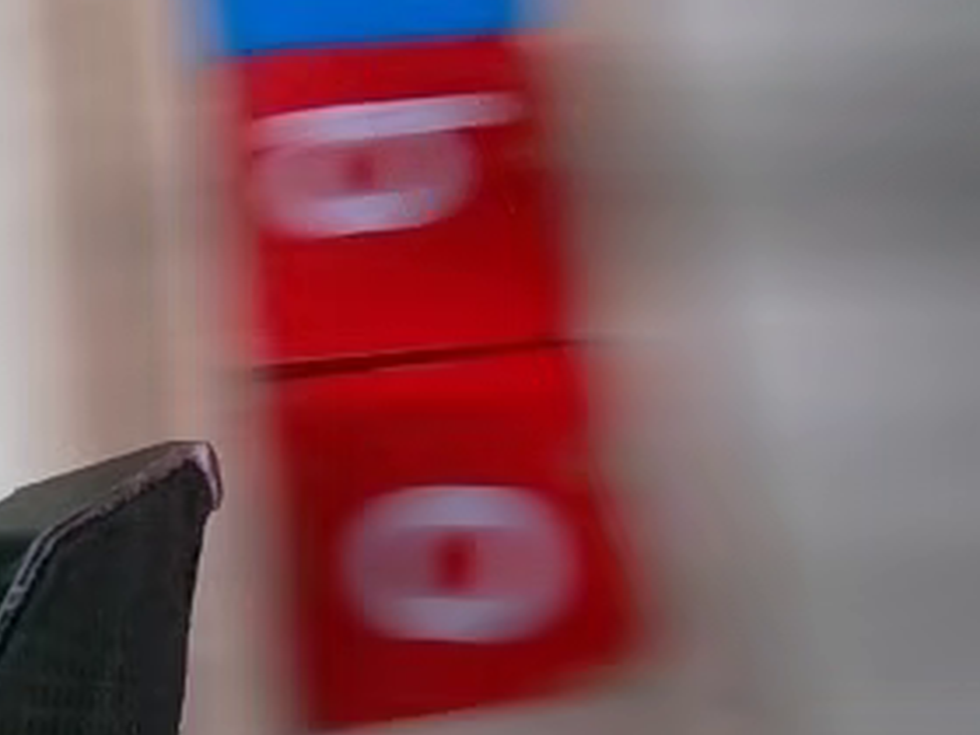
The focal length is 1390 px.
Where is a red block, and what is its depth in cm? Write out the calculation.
Pixel: (460, 568)
Opposite edges: (433, 366), (472, 707)
Apparent size = √((472 − 433)² + (707 − 366)²) = 343 px
True size ≈ 3.1 cm
Depth = focal length × true size ÷ apparent size = 1390 × 3.1 ÷ 343 = 12.6 cm
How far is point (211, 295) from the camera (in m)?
0.138
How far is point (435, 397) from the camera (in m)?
0.129
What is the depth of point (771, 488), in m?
0.141
